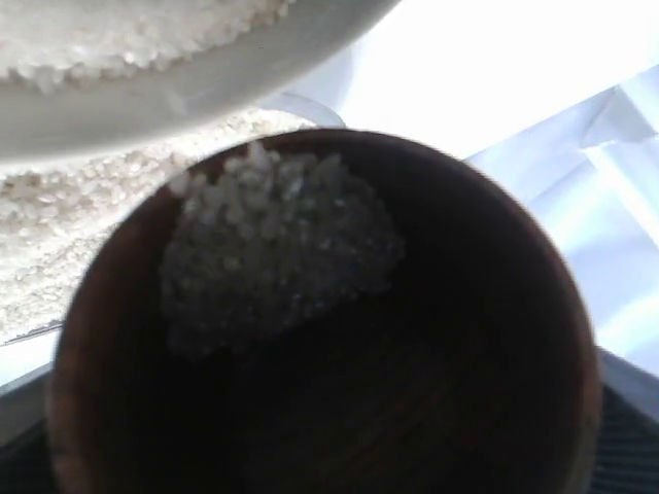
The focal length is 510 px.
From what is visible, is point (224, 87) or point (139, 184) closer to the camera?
point (224, 87)

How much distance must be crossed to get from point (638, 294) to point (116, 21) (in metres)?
0.803

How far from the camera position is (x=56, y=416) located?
66mm

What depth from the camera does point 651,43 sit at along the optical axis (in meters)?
0.441

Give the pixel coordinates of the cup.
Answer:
(485, 339)

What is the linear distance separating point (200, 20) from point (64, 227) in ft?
0.268

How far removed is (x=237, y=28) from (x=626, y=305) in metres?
0.772

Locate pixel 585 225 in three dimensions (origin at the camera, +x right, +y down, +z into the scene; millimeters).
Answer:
(370, 0, 738)

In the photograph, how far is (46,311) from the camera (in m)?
0.273

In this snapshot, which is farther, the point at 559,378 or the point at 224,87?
the point at 224,87

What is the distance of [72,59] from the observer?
0.330 ft

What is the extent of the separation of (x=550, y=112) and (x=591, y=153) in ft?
0.882

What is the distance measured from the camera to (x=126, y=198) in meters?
0.164

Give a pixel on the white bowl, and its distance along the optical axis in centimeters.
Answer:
(154,104), 11.6 centimeters

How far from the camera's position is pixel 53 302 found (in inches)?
10.39

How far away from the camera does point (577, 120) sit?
720 millimetres

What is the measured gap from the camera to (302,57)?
0.118 metres

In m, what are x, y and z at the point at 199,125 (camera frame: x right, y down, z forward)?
(-0.031, -0.024, 0.120)

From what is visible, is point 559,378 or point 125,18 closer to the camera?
point 559,378
